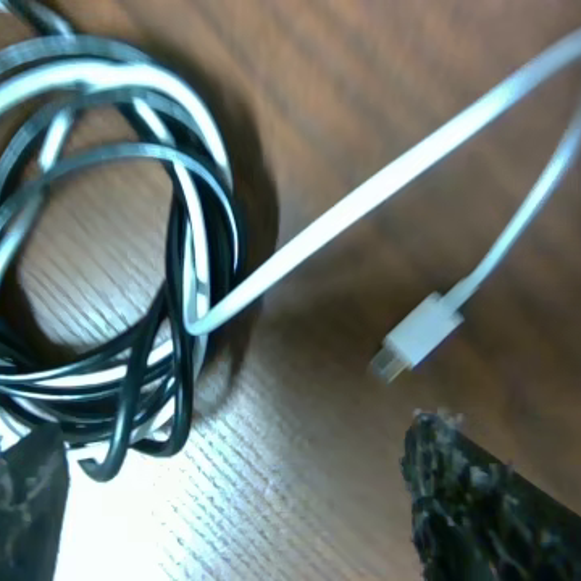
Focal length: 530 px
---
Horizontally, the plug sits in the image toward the right.
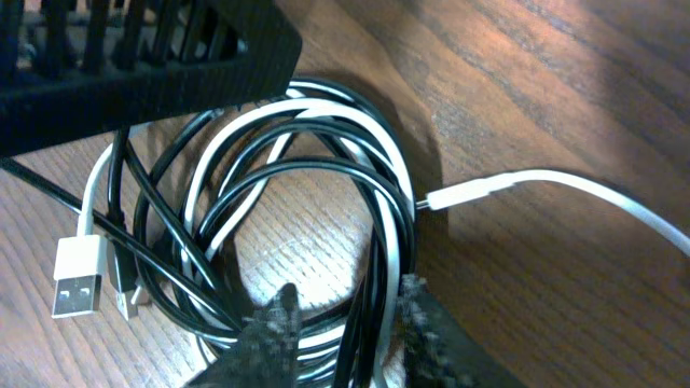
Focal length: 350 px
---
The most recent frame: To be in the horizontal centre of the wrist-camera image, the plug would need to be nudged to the right.
